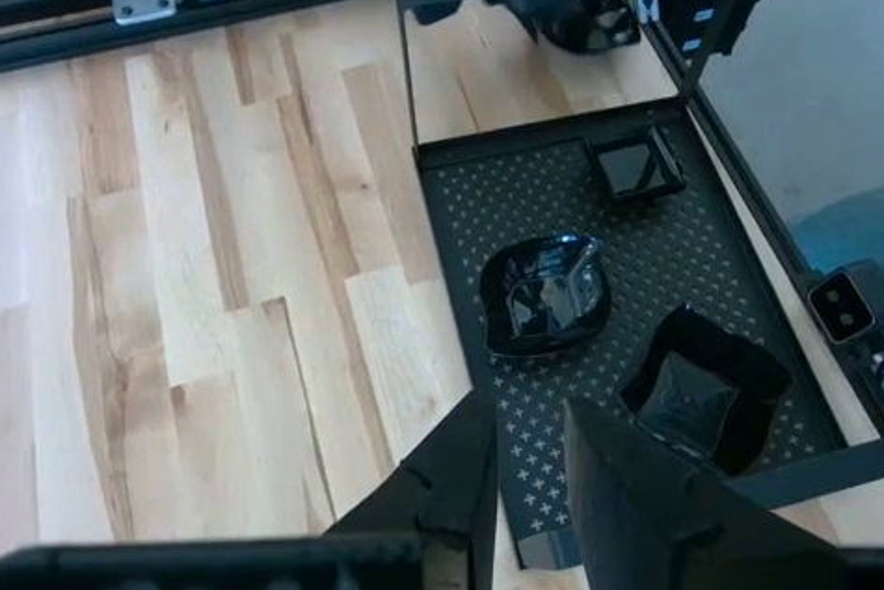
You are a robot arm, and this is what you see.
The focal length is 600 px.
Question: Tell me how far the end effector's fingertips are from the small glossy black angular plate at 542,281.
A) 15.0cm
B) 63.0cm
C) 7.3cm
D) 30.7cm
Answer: D) 30.7cm

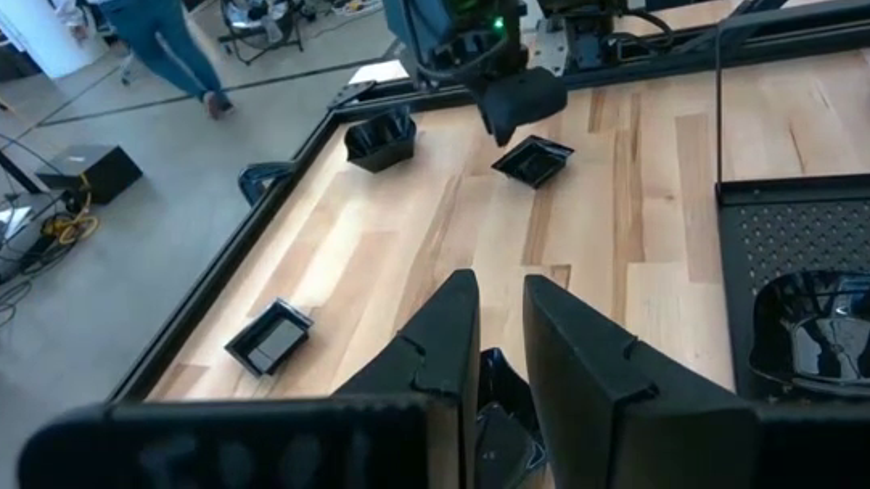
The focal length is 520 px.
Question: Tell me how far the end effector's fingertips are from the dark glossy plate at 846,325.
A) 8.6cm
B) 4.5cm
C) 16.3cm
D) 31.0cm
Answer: D) 31.0cm

